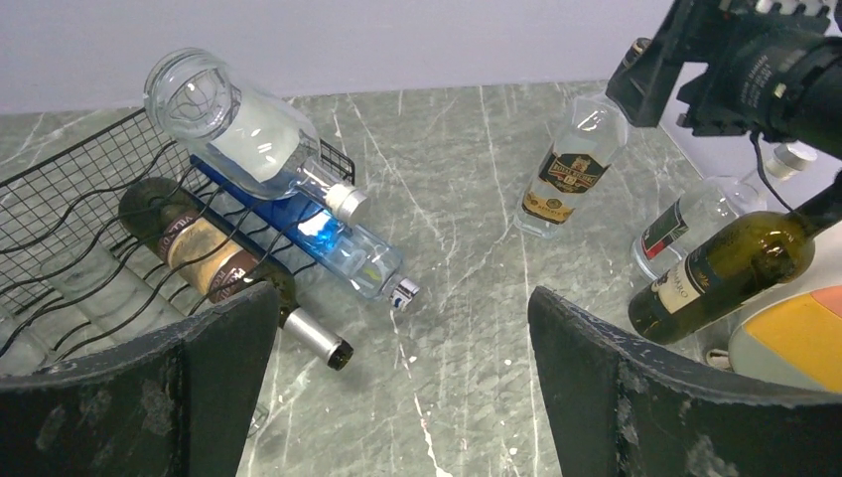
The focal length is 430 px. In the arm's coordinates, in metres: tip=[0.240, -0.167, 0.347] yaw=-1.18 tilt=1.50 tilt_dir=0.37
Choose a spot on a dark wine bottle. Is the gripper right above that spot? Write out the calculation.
Dark wine bottle: at (756, 255)
Going straight down, the gripper lands at: (347, 451)
Error right in the image ≈ 0.357 m
Error up in the image ≈ 0.149 m
Image right, in the arm's axes = (cos(yaw), sin(yaw)) = (cos(-1.18), sin(-1.18)) = (0.381, -0.925)
Image up, in the arm's axes = (-sin(yaw), cos(yaw)) = (0.925, 0.381)
Move = error right · image right + error up · image up = 0.357 · (0.381, -0.925) + 0.149 · (0.925, 0.381) = (0.274, -0.273) m
New position = tip + move = (0.240, -0.167) + (0.274, -0.273) = (0.514, -0.440) m
Length of the move = √(0.274² + (-0.273)²) = 0.387 m
Lined up (within 0.02 m)? 0.387 ≥ 0.02, so no
